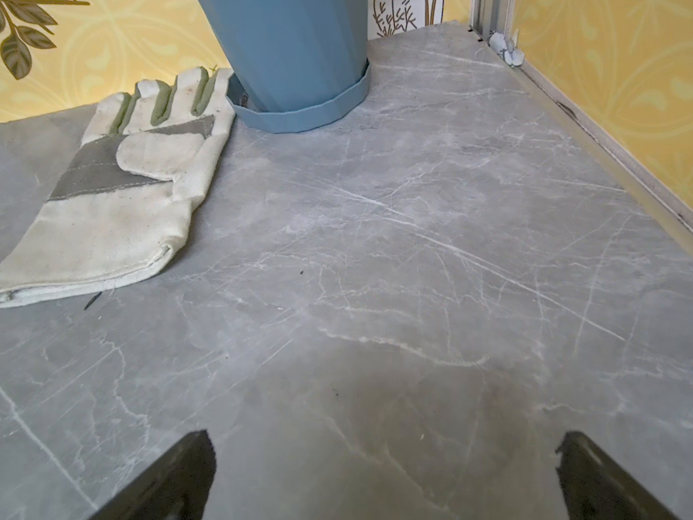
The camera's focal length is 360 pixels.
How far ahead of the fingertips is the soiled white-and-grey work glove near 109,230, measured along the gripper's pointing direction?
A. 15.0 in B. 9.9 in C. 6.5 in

C

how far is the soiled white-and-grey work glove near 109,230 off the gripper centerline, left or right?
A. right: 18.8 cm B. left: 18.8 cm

B

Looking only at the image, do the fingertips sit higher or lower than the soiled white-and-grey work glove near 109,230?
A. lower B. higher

A

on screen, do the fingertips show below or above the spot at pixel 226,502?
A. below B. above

B

